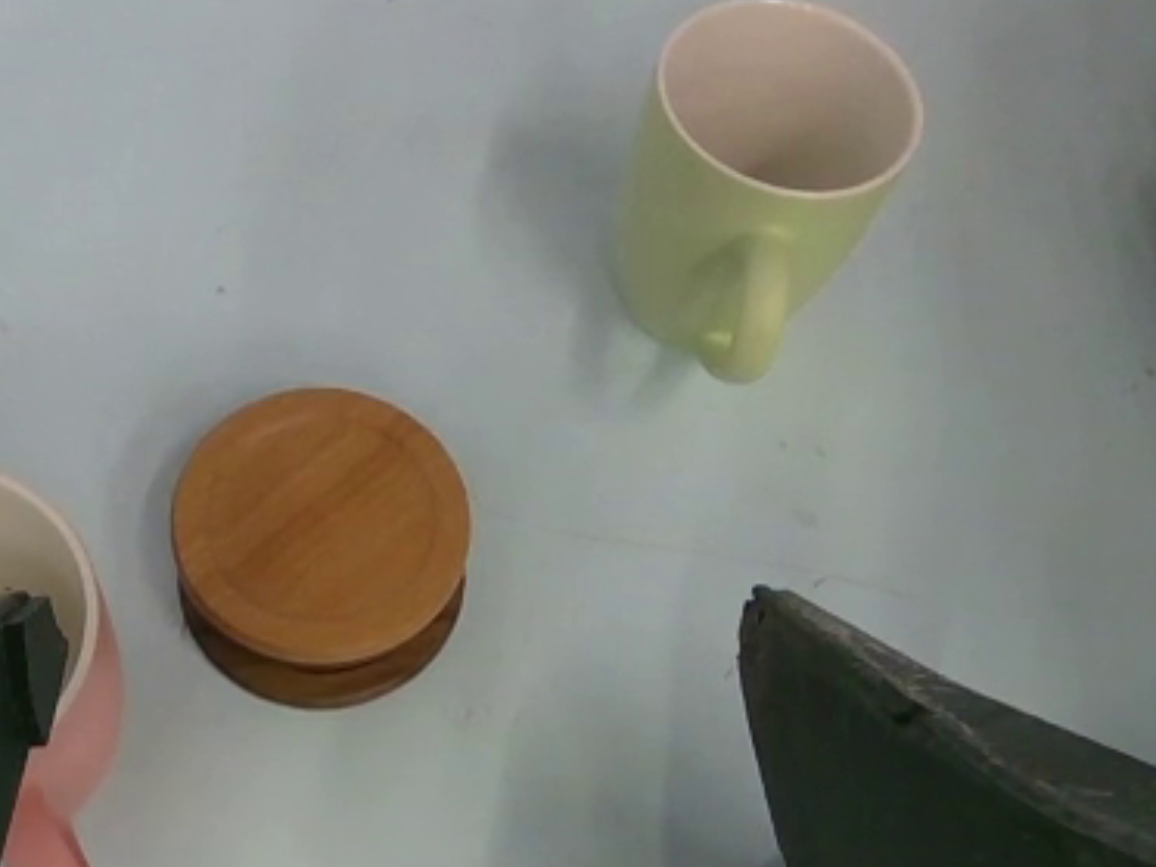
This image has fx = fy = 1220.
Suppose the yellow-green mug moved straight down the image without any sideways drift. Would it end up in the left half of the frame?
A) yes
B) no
B
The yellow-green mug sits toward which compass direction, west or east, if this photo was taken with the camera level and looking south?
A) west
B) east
A
